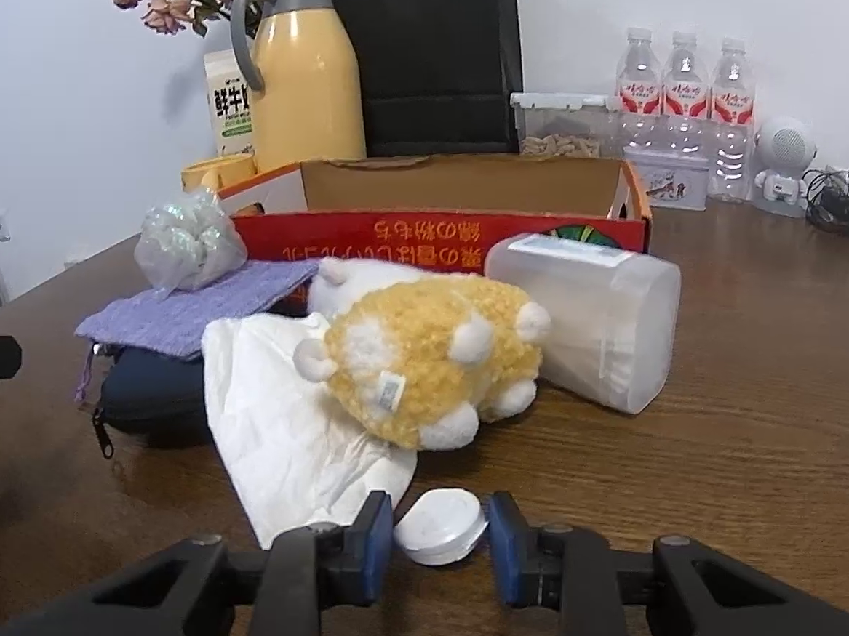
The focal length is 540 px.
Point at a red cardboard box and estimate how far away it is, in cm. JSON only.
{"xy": [439, 238], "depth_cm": 28.9}
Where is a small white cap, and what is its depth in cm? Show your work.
Pixel: (441, 526)
Edges: (413, 561), (472, 492)
Size in the image = sqrt((472 - 413)^2 + (561 - 492)^2) = 91 px
Real size: about 2.7 cm
Distance = focal length * real size / size in the image = 540 * 2.7 / 91 = 16.0 cm
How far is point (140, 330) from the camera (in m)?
0.246
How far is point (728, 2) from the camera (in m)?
0.517
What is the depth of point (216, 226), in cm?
27.2
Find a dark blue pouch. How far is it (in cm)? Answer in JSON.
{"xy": [148, 394], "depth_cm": 20.8}
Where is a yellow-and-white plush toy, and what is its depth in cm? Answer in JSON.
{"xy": [432, 354], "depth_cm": 16.9}
